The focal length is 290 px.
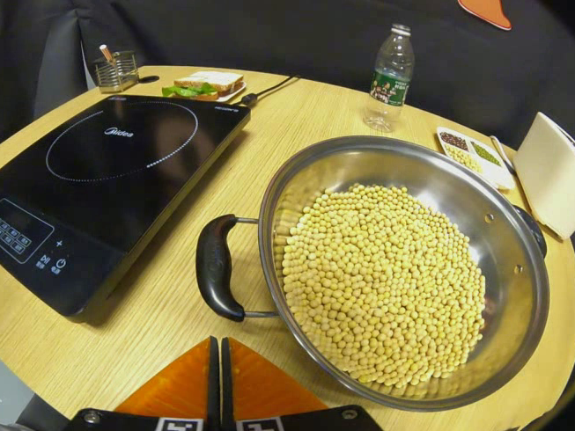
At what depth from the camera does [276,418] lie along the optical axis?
6.6cm

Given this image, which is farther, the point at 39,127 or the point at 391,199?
the point at 39,127

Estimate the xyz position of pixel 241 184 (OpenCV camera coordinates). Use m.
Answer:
(-0.052, -0.041, 0.320)

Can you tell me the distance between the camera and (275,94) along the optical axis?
54.2 cm

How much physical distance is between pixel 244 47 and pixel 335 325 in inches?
31.56

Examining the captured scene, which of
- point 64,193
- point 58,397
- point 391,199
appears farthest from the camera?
point 391,199

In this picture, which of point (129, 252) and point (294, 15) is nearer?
point (129, 252)

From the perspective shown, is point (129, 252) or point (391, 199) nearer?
point (129, 252)

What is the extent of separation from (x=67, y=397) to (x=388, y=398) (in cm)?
22.1

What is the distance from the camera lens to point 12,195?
18.7cm

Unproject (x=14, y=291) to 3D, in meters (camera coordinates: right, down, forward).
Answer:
(-0.253, 0.085, 0.165)

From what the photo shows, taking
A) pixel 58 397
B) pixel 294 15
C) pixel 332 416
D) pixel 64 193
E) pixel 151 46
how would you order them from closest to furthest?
pixel 332 416 < pixel 58 397 < pixel 64 193 < pixel 294 15 < pixel 151 46

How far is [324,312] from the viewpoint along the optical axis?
0.207 m

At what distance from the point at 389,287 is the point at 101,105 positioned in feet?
1.534

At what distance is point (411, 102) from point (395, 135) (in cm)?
32.1

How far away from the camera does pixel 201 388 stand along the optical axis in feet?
0.282

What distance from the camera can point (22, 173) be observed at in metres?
0.211

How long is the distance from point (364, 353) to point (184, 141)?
0.286m

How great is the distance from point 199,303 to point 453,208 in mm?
289

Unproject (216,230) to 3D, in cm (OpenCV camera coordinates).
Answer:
(-4.5, 1.1, 17.5)

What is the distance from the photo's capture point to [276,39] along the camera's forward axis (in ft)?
2.077

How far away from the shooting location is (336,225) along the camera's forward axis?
0.885 ft

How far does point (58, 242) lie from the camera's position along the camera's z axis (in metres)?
0.169
